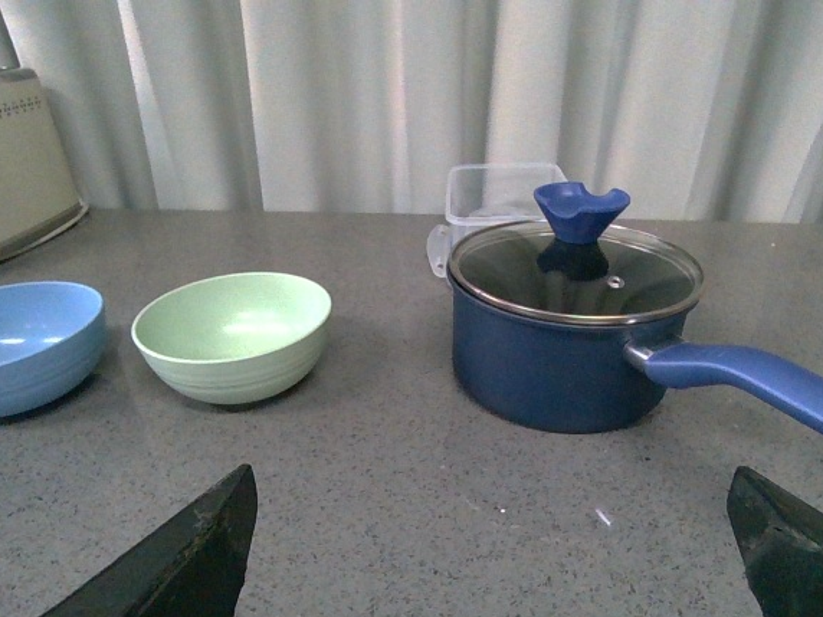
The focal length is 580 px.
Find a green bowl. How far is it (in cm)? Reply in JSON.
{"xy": [230, 338], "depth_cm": 45.1}
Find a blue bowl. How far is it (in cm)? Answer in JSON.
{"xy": [39, 331], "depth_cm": 44.4}
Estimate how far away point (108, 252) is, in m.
0.655
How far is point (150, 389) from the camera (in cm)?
41.7
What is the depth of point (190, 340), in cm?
43.0
